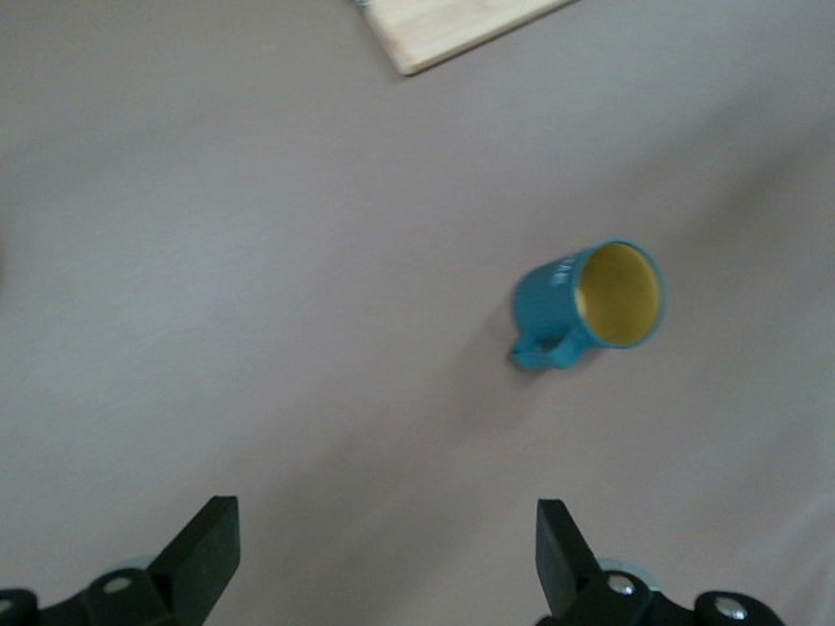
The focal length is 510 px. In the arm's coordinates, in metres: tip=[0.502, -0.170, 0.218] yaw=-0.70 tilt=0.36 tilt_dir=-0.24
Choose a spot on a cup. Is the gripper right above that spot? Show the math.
Cup: at (592, 303)
Spot straight below the gripper: (311, 423)
Error right in the picture ≈ 0.229 m
Error up in the picture ≈ 0.090 m
Picture right, in the arm's axes = (cos(yaw), sin(yaw)) = (cos(-0.70), sin(-0.70)) = (0.765, -0.644)
Picture up, in the arm's axes = (-sin(yaw), cos(yaw)) = (0.644, 0.765)
Move = error right × picture right + error up × picture up = 0.229 × (0.765, -0.644) + 0.090 × (0.644, 0.765) = (0.233, -0.079) m
Target = tip + move = (0.502, -0.170) + (0.233, -0.079) = (0.735, -0.249) m
Length of the move = √(0.233² + (-0.079)²) = 0.246 m
Lined up (within 0.02 m)? 0.246 ≥ 0.02, so no
